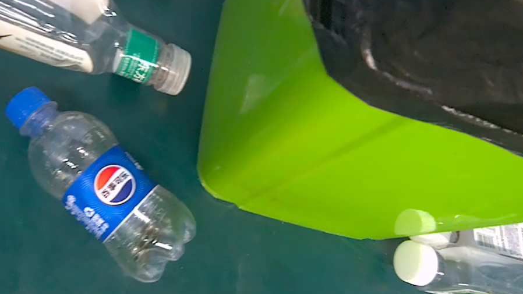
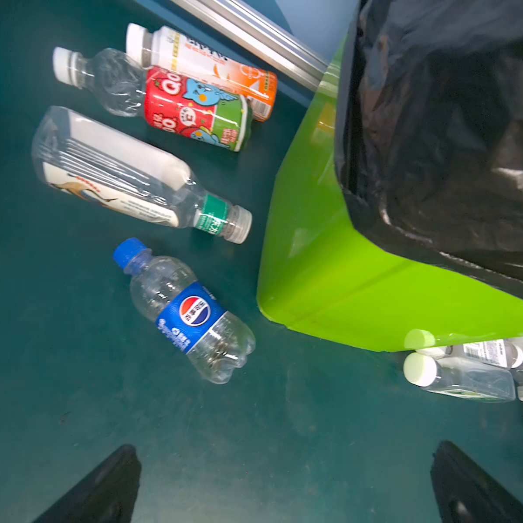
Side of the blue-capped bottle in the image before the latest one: left.
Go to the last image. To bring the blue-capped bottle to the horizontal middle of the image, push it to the right.
